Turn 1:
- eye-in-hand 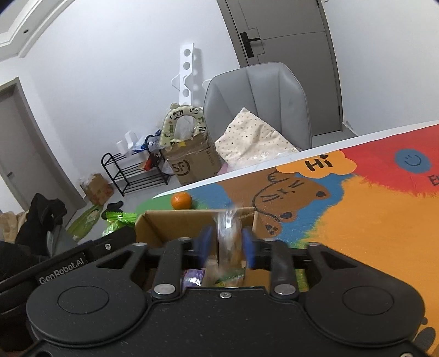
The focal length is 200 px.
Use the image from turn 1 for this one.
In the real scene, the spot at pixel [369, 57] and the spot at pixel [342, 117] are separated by 2.8 ft, point to point.
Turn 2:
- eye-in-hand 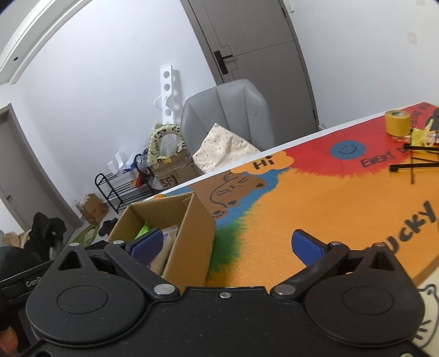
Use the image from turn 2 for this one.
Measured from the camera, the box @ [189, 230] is 0.9 ft away.
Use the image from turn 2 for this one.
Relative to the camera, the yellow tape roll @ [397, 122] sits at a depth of 1.2 ft.
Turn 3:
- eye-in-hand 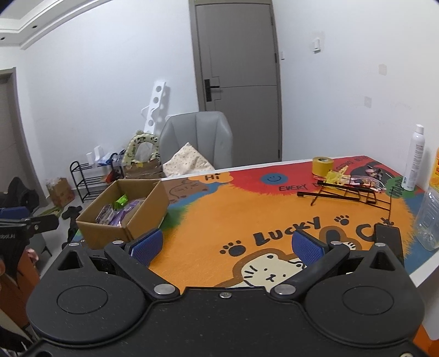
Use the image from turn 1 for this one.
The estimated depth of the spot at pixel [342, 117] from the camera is 5.7 ft.
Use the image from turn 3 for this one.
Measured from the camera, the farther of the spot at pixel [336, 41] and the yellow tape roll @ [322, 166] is the spot at pixel [336, 41].
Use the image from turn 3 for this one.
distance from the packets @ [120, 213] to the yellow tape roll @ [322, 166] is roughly 2.1 ft
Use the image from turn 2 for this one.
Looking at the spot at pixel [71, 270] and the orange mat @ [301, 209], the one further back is the orange mat @ [301, 209].
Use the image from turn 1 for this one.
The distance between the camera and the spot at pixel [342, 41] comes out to 3.8 ft.
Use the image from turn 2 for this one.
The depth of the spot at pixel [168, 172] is 5.9 ft.
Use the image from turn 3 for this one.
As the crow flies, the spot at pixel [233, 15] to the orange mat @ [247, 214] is 6.8 ft.
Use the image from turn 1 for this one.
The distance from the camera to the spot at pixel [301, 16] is 4.0 ft.
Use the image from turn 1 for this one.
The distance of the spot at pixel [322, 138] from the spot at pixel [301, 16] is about 3.9 ft.
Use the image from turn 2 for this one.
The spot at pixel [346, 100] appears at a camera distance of 4.0 ft.
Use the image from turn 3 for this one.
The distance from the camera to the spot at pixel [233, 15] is 5.3 ft.
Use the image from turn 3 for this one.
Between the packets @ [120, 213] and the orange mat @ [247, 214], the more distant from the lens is the orange mat.
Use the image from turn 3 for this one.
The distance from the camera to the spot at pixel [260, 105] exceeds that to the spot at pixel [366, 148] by 3.9 ft.
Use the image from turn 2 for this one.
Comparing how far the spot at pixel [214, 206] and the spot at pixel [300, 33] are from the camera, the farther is the spot at pixel [300, 33].
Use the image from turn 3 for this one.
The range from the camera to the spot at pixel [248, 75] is 6.3 ft.
